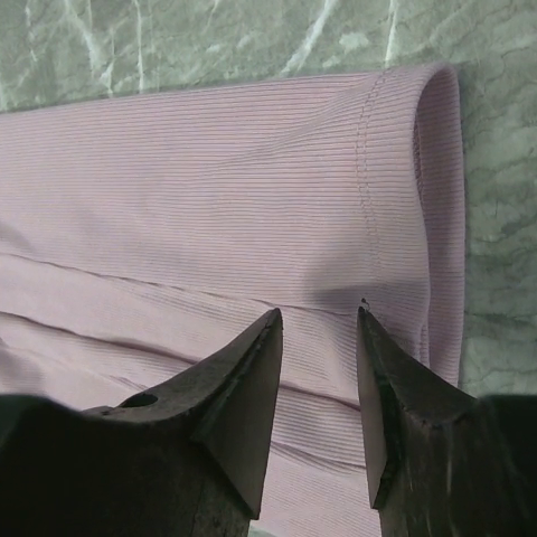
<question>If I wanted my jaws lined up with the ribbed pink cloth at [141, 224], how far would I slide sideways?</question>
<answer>left 0.078 meters</answer>
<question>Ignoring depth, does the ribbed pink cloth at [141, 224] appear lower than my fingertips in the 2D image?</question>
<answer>no</answer>
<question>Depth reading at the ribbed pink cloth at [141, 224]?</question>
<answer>0.189 meters</answer>
